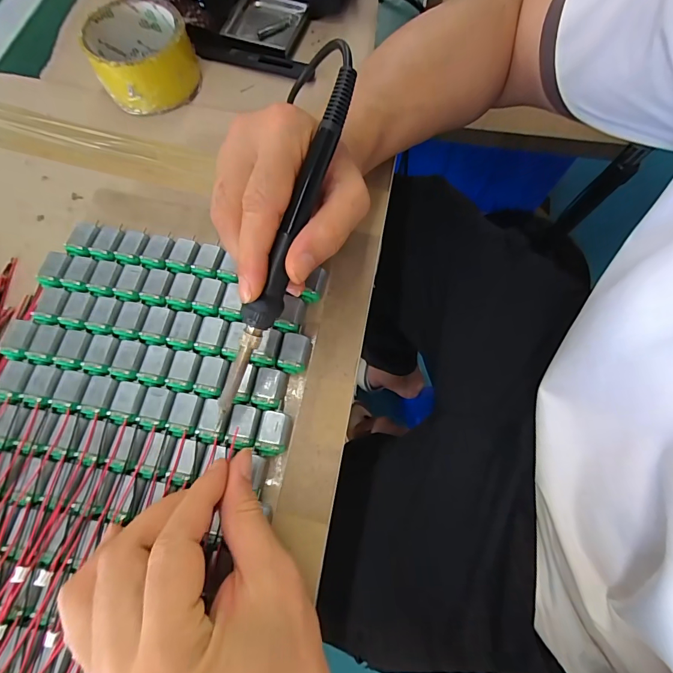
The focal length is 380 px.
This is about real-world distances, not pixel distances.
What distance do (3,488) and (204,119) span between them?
1.029ft

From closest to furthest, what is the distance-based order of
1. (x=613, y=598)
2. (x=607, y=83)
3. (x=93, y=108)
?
(x=607, y=83) < (x=613, y=598) < (x=93, y=108)

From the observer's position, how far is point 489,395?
15.67 inches

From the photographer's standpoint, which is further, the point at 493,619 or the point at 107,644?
the point at 493,619

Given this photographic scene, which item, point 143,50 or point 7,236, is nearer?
point 7,236

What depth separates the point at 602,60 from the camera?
0.251m

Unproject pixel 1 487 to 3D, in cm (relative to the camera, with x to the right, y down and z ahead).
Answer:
(-20.0, 8.9, 22.9)

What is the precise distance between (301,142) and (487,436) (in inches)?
12.58

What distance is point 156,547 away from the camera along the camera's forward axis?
0.544ft

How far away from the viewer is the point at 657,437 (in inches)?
10.04

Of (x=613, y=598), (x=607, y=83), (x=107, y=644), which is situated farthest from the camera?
(x=613, y=598)

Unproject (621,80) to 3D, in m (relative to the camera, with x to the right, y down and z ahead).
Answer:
(0.195, -0.176, 0.248)

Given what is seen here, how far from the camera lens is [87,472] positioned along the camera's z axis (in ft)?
0.767

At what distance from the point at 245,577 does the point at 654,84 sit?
372 millimetres

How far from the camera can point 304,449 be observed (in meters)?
0.255

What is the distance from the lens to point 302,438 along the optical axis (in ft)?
0.842

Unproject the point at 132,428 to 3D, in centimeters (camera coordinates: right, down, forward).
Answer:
(-12.9, 5.7, 24.1)

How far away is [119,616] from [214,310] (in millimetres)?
171

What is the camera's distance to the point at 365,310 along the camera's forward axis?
0.933ft

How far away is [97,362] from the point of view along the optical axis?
0.252 meters

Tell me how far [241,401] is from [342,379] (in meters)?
0.071

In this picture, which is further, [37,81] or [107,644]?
[37,81]
